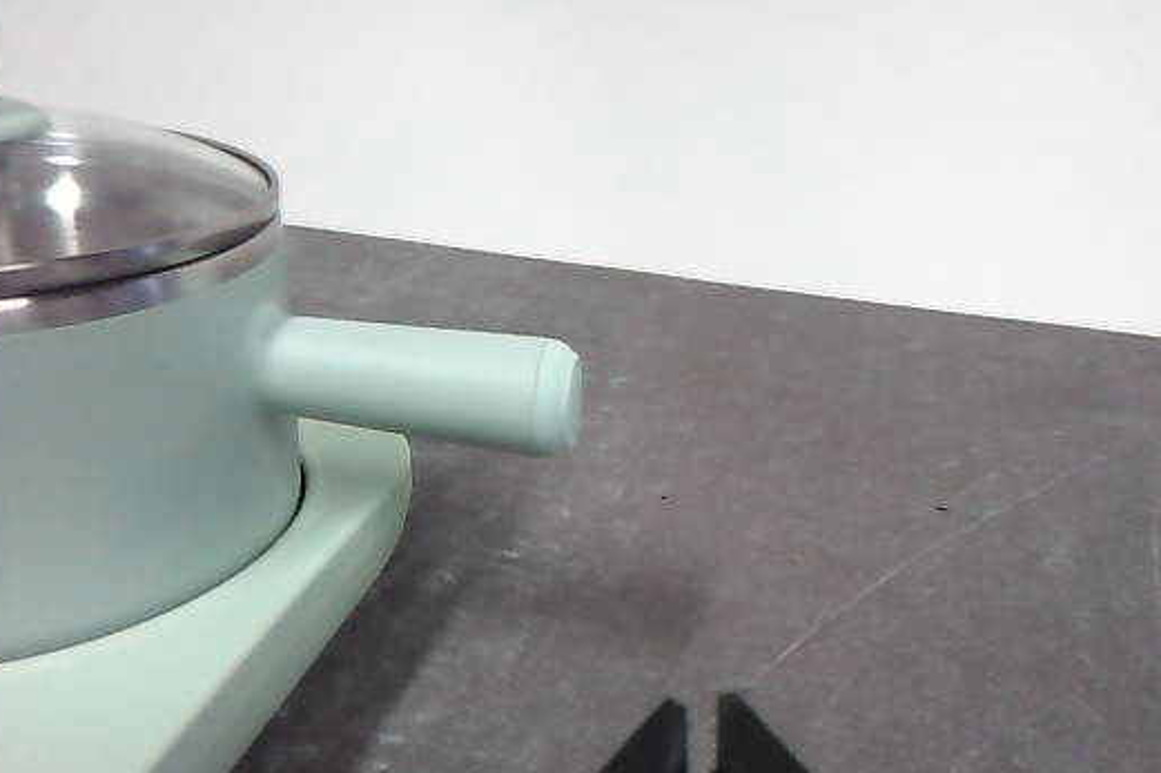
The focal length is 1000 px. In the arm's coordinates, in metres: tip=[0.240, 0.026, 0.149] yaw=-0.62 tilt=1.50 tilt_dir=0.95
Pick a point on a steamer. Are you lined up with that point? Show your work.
Steamer: at (108, 484)
Spot straight below the gripper: below the image
Gap right in the image ≈ -0.137 m
Gap up in the image ≈ 0.115 m
Image right, in the arm's axes = (cos(yaw), sin(yaw)) = (cos(-0.62), sin(-0.62)) = (0.814, -0.581)
Image up, in the arm's axes = (-sin(yaw), cos(yaw)) = (0.581, 0.814)
Move = gap right × image right + gap up × image up = -0.137 × (0.814, -0.581) + 0.115 × (0.581, 0.814) = (-0.045, 0.173) m
Target = tip + move = (0.240, 0.026) + (-0.045, 0.173) = (0.195, 0.199) m
Distance to move = √((-0.045)² + 0.173²) = 0.179 m
Lined up (within 0.02 m)? 0.179 ≥ 0.02, so no
